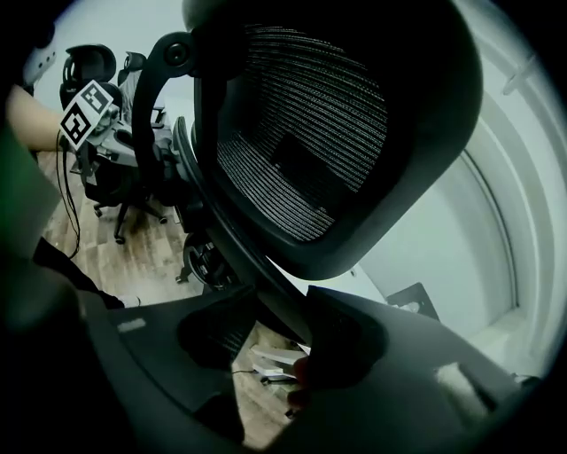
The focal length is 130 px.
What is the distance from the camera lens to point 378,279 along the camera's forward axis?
693mm

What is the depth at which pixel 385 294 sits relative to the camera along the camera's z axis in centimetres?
67.7

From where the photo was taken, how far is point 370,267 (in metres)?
0.70

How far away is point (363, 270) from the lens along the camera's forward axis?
723mm

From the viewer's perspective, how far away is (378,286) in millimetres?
696

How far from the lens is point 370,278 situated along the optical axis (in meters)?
0.71

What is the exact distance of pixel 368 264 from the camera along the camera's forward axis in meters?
0.70

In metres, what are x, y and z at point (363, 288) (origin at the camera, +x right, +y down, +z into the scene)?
(0.434, 0.347, 0.626)

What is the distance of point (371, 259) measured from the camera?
694 millimetres

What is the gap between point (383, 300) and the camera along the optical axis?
666mm

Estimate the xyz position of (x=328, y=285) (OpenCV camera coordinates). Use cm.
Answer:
(18.3, 25.0, 51.3)
